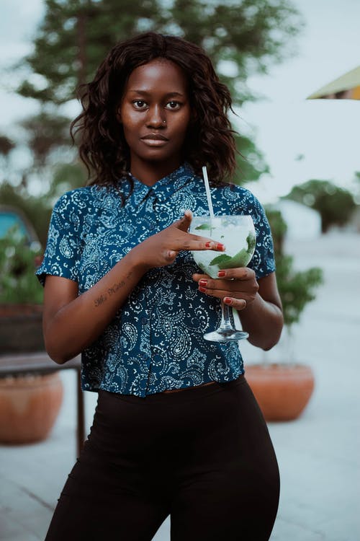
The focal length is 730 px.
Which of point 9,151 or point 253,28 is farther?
point 9,151

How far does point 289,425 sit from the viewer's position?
204 inches

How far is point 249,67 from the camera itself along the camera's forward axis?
10.8m

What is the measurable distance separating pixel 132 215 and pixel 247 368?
12.5ft

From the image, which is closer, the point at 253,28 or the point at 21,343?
the point at 21,343

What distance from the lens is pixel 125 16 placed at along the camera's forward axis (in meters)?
11.0

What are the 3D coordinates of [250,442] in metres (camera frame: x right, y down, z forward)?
(0.16, 0.38, 1.62)

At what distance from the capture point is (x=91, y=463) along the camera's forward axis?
162 centimetres

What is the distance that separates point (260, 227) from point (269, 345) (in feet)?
1.00

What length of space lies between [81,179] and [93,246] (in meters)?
16.2

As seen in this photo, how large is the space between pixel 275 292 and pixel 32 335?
193 cm

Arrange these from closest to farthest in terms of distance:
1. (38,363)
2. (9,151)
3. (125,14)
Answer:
(38,363) → (125,14) → (9,151)

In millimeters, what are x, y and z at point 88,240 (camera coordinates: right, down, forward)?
(-210, -69, 1679)

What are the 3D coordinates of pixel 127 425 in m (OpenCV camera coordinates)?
(-0.11, 0.34, 1.59)

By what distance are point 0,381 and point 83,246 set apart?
3.34 meters

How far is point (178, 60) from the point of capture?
1702 mm

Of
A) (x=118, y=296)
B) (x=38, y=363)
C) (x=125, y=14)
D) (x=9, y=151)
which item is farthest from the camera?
(x=9, y=151)

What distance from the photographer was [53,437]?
4.98m

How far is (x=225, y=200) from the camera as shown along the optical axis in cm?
170

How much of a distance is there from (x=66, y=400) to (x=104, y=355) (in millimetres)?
4599

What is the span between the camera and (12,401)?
182 inches

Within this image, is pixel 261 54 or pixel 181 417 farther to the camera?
pixel 261 54

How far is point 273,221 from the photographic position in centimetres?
546
